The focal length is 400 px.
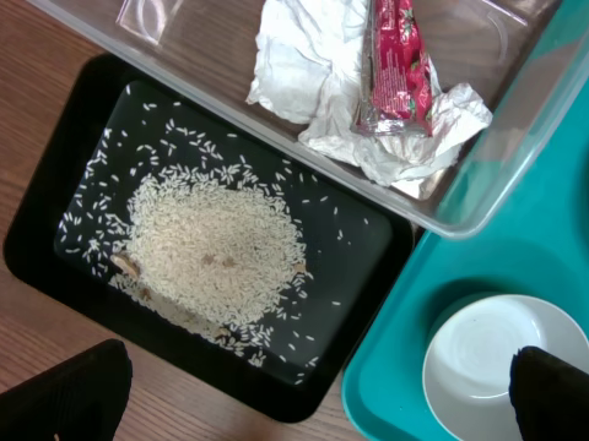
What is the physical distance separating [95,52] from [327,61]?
0.614 ft

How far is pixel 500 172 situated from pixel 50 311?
375mm

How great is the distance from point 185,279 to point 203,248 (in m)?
0.032

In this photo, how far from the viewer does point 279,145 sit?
252 mm

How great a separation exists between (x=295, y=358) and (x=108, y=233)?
18.9 cm

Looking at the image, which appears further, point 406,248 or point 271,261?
point 271,261

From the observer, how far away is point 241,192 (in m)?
0.325

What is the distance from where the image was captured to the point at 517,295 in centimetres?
29.0

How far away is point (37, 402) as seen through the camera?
68 millimetres

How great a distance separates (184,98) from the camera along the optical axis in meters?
0.322

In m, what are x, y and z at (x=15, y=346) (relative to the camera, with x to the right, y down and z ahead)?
(-0.248, 0.112, 0.370)

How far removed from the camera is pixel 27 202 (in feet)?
1.051

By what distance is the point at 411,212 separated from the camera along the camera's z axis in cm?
24.1

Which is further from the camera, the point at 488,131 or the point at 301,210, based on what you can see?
the point at 301,210

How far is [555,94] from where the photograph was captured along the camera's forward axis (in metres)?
0.200

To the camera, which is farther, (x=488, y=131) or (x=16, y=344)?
(x=16, y=344)

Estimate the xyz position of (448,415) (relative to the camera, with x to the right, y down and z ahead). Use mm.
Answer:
(119, 152, 299)
